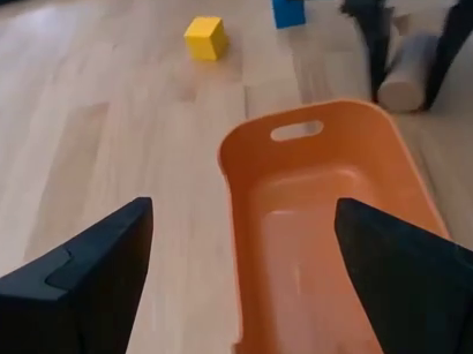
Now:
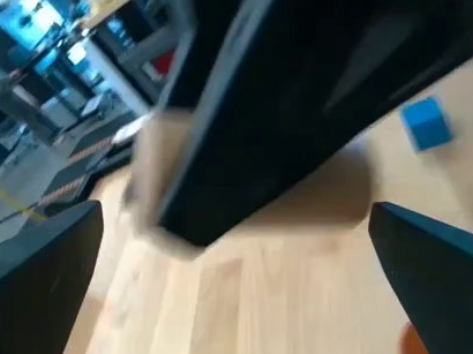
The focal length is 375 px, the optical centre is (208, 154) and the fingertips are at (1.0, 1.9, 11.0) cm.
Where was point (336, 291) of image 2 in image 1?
[185, 129]
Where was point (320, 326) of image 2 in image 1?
[167, 160]
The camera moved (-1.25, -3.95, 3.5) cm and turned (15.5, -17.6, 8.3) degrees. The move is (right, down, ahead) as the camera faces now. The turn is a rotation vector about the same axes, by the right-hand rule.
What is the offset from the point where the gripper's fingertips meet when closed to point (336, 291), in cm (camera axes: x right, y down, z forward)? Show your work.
Same point in image 1: (185, 129)
Lens distortion: small
Without the rotation = (185, 129) rotated by (-15.5, 17.6, -8.3) degrees = (307, 228)
Shift in y = 228 - 291 = -63 px
Pixels from centre = 228 - 154 = 74 px
Depth = (focal length · move down - pixels from centre · move ahead) / shift = (375 · (-3.95) - 74 · 3.5) / (-63) = (-1481.25 - 259) / (-63) = -1740.25 / (-63) = 27.6 cm
Right of the camera = (x - centre x) · depth / focal length = (336 - 208) · 27.6 / 375 = 9.4 cm
Down from the camera = (y - centre y) · depth / focal length = (291 - 154) · 27.6 / 375 = 10.1 cm
Offset = (right, down, depth) - fingertips = (9.4, 10.1, 27.6) - (1.0, 1.9, 11.0) = (8.4, 8.2, 16.6) cm
Between the fingers? no
